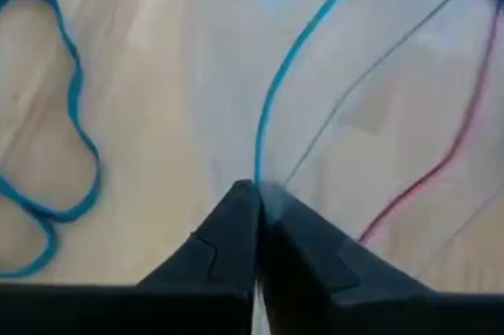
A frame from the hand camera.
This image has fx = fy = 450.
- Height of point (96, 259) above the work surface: 0.0 cm
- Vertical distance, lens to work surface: 24.2 cm
